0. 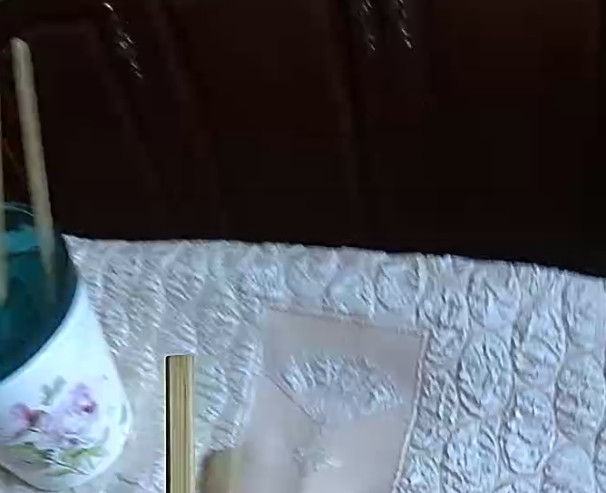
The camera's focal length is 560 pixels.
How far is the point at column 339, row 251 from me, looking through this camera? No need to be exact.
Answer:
0.35 m
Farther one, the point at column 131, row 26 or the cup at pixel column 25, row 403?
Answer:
The point at column 131, row 26
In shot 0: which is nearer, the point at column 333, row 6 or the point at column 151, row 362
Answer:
The point at column 151, row 362
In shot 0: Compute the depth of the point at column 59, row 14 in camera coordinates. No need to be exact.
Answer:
0.85 m
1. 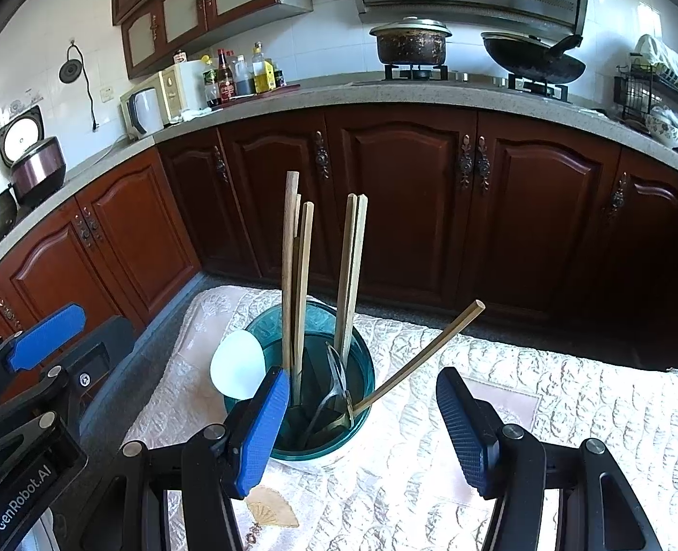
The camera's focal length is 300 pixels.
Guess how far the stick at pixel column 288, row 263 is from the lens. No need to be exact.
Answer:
0.22 m
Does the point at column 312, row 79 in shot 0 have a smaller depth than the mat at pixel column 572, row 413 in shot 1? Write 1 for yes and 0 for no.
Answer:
0
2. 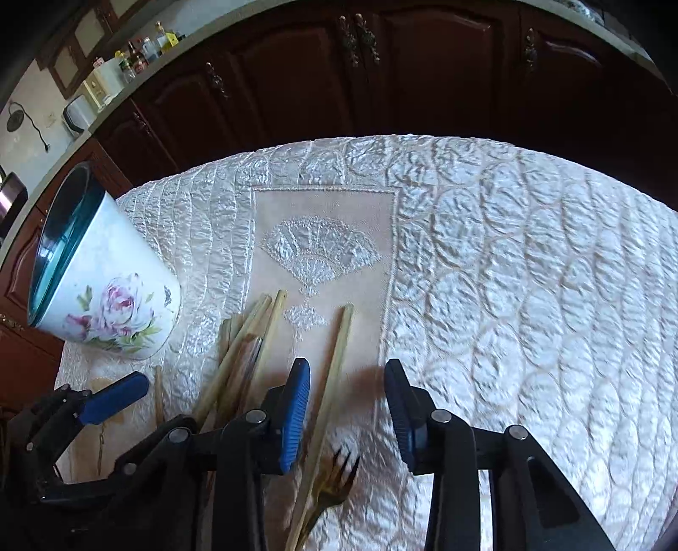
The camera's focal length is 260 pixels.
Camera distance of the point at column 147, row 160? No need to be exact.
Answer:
0.75 m
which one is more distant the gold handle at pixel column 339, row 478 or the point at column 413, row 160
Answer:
The point at column 413, row 160
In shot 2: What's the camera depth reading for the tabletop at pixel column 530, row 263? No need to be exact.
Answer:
0.12 m
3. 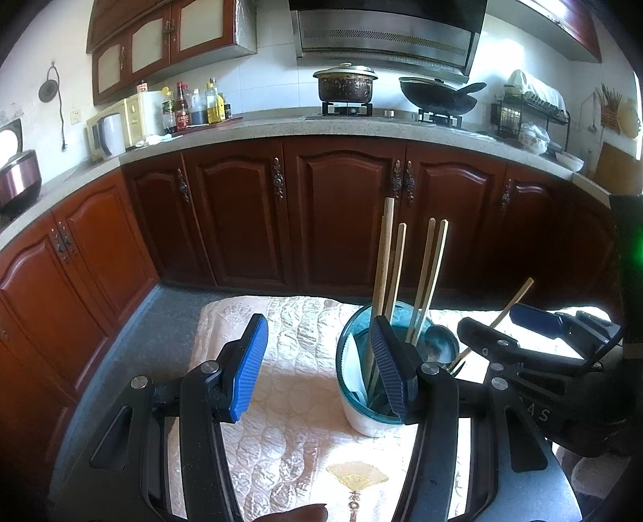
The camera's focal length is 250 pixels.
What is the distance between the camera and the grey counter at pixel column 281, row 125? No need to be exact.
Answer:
0.67 m
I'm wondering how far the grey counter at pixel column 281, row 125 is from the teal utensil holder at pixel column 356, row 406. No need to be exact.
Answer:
0.75 m
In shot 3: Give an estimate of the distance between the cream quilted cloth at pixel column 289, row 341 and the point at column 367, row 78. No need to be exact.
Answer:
0.91 m
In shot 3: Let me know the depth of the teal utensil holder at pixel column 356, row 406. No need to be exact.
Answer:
0.19 m
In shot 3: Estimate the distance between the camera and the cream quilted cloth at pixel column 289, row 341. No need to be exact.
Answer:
0.33 m
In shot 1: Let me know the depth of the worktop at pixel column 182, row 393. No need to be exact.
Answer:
0.33 m
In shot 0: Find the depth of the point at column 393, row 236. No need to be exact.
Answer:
1.00 m
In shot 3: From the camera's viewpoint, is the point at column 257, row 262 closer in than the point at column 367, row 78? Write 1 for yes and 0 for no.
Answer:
0
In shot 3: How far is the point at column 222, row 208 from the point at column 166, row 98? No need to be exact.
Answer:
0.72 m
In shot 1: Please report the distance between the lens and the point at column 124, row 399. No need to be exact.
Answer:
0.91 m
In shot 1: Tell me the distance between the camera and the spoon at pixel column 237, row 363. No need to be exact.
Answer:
0.22 m
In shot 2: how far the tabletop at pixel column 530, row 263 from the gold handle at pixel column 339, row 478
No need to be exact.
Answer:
0.15 m
